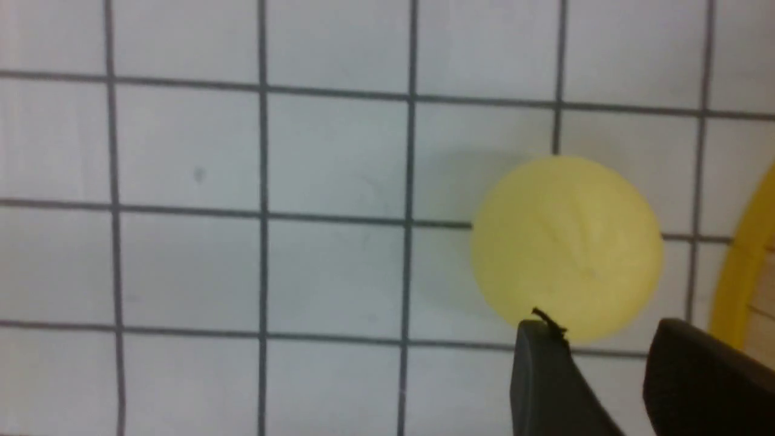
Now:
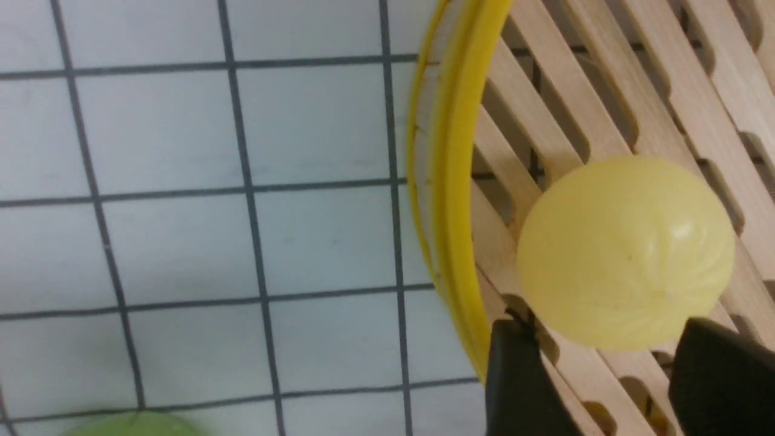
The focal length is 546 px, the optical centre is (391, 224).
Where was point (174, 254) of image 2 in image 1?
[464, 404]
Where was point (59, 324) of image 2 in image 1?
out of view
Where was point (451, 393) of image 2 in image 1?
out of view
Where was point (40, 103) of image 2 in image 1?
[375, 247]
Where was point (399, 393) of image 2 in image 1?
out of view
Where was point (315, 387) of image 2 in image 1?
out of view
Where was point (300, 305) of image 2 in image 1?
out of view
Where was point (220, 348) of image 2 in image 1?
out of view
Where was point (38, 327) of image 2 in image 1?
out of view
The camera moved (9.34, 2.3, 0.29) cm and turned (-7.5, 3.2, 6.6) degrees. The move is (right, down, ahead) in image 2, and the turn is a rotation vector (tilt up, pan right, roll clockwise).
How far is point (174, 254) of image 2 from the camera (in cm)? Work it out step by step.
Match in image 1: (464, 404)
Lens distortion: small
With the camera's turn undone = (464, 404) rotated by (7.5, -3.2, -6.6) degrees = (447, 319)
Disparity in x = 447 - 174 = 273 px
Pixels from centre = 447 - 391 = 56 px
Depth = (focal length · move right - pixels from centre · move ahead) / disparity = (546 · 9.34 - 56 · 0.29) / 273 = (5099.64 - 16.24) / 273 = 5083.4 / 273 = 18.6 cm
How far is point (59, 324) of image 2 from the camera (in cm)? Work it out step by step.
Match in image 1: out of view, so can't triangulate
Depth by eye ≈ 19.0 cm
